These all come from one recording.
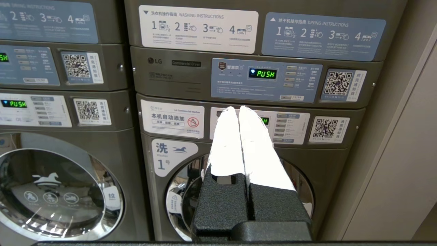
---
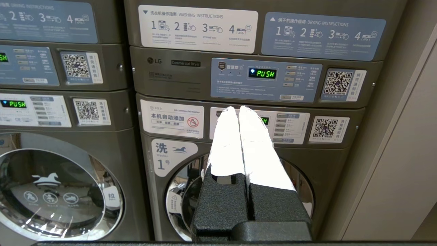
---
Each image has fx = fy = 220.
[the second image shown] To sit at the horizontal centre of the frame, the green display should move right.
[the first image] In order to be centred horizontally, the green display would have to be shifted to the right.
